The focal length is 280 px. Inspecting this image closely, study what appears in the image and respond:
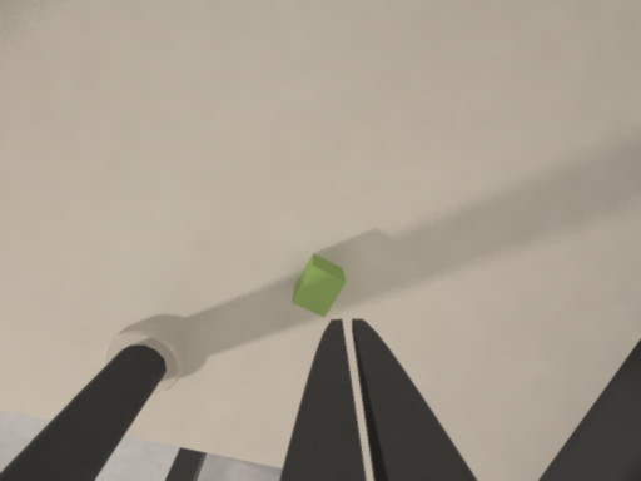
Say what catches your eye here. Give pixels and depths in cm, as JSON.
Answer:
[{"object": "block", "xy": [318, 286], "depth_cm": 29.0}]

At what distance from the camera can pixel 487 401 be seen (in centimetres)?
38.4

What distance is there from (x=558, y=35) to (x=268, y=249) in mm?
348

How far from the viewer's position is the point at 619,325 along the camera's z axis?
1.162ft

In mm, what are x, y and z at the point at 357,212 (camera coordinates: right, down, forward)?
(40, -30, 308)

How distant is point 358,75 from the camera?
271mm

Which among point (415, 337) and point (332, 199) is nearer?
point (332, 199)

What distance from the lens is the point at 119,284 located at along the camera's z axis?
327 millimetres

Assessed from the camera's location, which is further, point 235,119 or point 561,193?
point 561,193

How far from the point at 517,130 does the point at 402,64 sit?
0.135m

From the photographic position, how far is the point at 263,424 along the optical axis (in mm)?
388

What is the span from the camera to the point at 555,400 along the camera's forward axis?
0.386 m

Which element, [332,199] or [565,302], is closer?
[332,199]

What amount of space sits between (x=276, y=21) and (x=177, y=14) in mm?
88

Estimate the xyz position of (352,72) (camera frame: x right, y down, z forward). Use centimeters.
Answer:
(3.0, -15.9, 27.0)

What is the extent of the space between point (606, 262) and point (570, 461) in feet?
1.266

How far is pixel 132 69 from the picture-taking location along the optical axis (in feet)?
0.872

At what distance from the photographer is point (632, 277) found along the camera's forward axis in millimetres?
336
